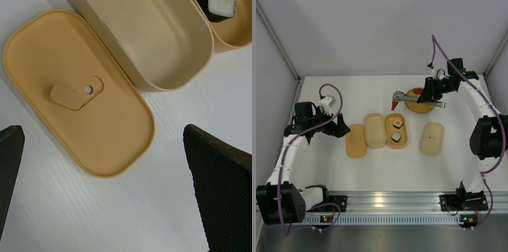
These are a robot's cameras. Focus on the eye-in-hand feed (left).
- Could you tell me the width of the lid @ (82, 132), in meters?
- The lid @ (82, 132): about 0.102 metres.
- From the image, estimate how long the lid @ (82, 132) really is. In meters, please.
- I'd put the lid @ (82, 132) at 0.187 metres.
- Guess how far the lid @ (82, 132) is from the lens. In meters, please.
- 0.297 metres from the camera.
